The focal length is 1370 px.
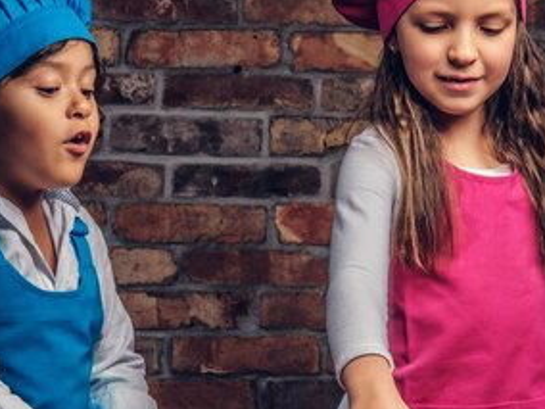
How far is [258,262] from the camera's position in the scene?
2.62 m

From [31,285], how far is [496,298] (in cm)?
68

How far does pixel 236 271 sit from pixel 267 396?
247 millimetres

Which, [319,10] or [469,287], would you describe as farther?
[319,10]

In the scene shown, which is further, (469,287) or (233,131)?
(233,131)

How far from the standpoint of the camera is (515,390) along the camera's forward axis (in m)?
2.06

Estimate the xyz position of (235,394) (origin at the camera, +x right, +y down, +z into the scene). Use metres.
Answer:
(-0.07, 0.36, 2.63)

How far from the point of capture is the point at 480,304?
2044 millimetres

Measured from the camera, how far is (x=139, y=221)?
2616mm

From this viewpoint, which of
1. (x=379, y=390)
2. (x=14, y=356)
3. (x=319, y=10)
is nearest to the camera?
(x=379, y=390)

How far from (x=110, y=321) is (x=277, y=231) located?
58 centimetres

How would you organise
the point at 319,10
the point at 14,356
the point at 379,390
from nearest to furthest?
1. the point at 379,390
2. the point at 14,356
3. the point at 319,10

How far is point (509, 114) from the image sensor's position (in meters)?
2.12

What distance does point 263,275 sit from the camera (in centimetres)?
262

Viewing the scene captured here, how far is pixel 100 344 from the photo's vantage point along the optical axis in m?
2.09

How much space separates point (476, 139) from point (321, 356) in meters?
0.68

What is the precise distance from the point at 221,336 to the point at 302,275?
0.64 ft

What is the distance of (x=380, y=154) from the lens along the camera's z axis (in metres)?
2.01

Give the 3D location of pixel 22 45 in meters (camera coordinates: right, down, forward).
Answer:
(-0.34, -0.22, 1.90)

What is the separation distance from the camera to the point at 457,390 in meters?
2.03

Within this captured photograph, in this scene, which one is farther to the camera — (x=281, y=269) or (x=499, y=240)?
(x=281, y=269)

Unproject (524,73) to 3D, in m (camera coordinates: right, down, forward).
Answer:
(0.39, -0.20, 2.10)

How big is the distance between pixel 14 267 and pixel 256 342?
2.54 feet
